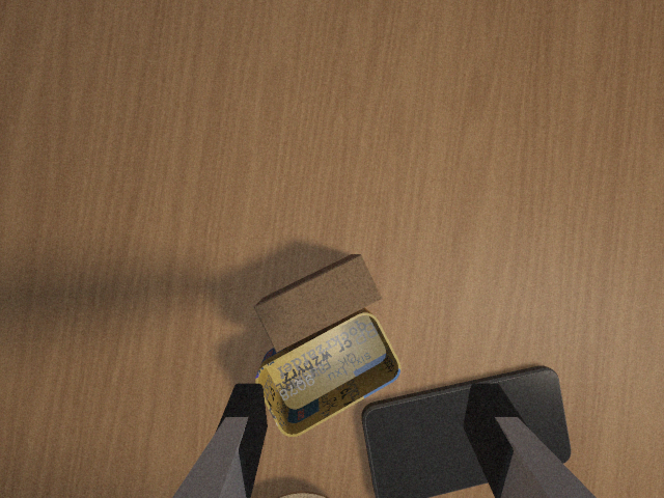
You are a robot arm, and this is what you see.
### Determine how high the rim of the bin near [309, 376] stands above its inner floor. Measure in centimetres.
3.0 centimetres

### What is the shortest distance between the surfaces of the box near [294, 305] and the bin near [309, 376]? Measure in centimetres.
0.4 centimetres

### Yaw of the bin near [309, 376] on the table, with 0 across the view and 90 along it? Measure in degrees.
27°

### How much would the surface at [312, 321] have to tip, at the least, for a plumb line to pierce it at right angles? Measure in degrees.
0°

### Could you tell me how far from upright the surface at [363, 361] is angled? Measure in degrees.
90°

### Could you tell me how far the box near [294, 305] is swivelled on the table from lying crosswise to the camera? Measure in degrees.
26°

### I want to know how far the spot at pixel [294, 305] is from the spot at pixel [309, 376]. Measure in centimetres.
7.1 centimetres

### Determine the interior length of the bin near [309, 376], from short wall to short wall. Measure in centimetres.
8.4 centimetres

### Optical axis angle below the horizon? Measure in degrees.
85°

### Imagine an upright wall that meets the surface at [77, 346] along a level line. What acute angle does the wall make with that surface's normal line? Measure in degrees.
0°

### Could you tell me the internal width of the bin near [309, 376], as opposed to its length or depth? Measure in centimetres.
4.6 centimetres

